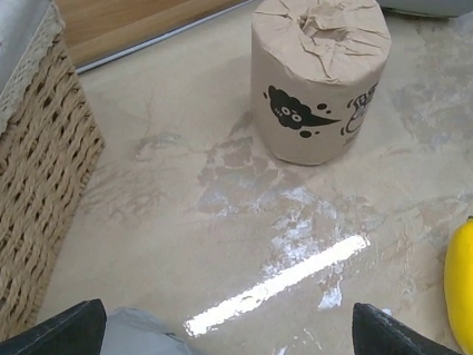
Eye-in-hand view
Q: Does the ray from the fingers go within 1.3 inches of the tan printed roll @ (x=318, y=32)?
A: no
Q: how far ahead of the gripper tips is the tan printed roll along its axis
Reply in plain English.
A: The gripper's remaining advance to be level with the tan printed roll is 9.9 inches.
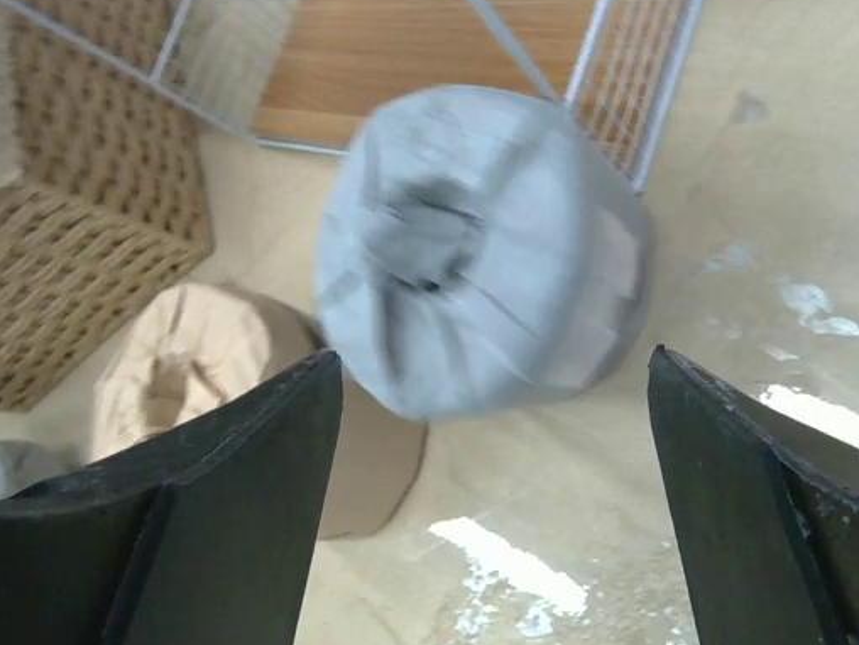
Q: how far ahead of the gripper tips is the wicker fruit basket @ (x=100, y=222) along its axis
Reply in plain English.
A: The gripper's remaining advance to be level with the wicker fruit basket is 8.2 inches.
